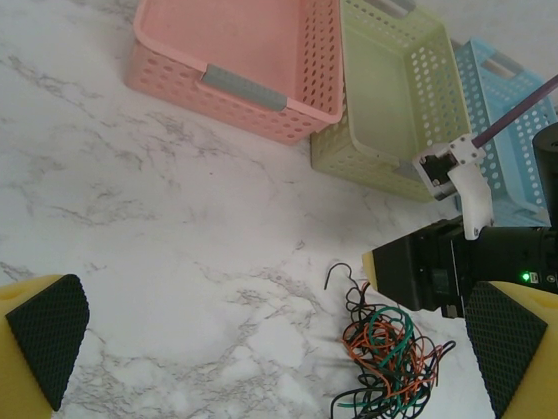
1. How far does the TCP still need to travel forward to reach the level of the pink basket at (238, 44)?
42 centimeters
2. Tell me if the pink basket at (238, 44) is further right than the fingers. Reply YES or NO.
NO
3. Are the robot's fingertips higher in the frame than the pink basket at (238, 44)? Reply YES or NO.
NO
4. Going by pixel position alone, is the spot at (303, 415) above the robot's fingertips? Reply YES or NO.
NO
